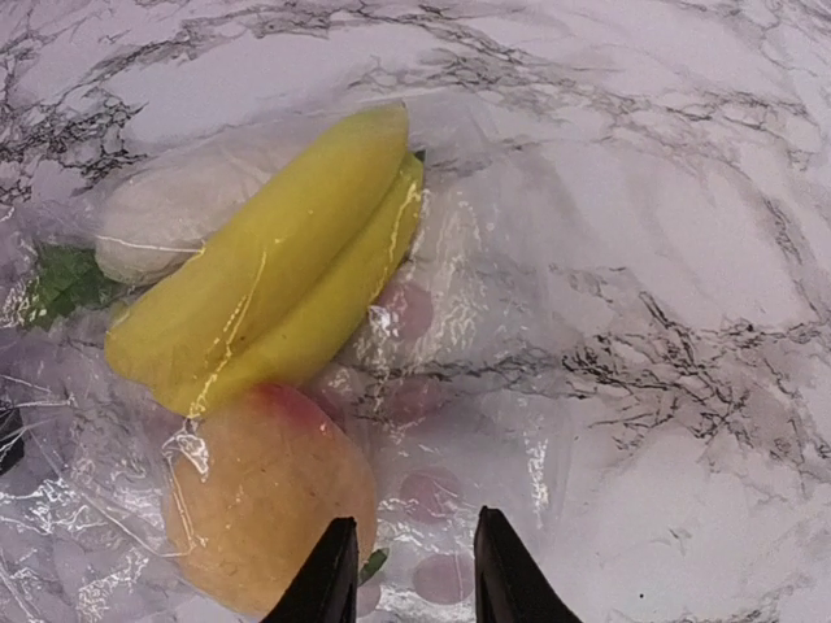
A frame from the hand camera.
the banana at (203, 314) width estimate (inches): 1.4
camera-to-banana at (203, 314) distance (inches): 5.4
